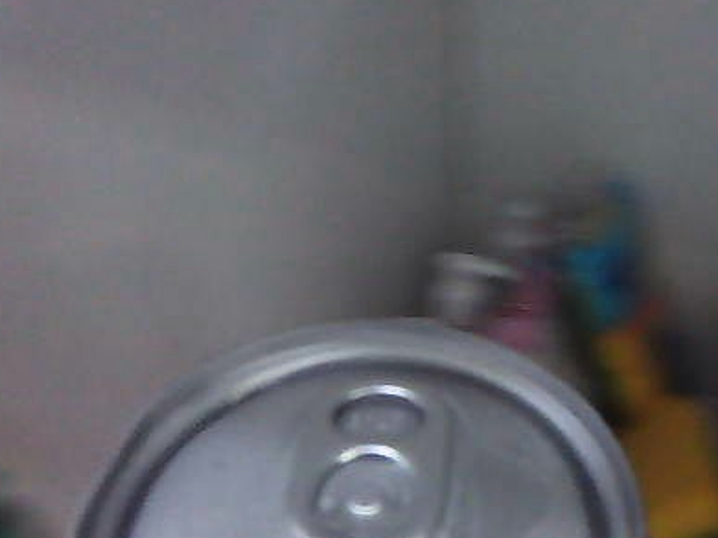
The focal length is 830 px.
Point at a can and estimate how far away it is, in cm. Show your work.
Location: (367, 500)
Opposite edges: (89, 501), (639, 501)
Apparent size = 639 - 89 = 550 px
Real size ~ 5.6 cm
Depth = focal length * real size / apparent size = 830 * 5.6 / 550 = 8.5 cm
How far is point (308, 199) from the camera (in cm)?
40.2
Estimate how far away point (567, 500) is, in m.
0.088
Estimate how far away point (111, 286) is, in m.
0.277
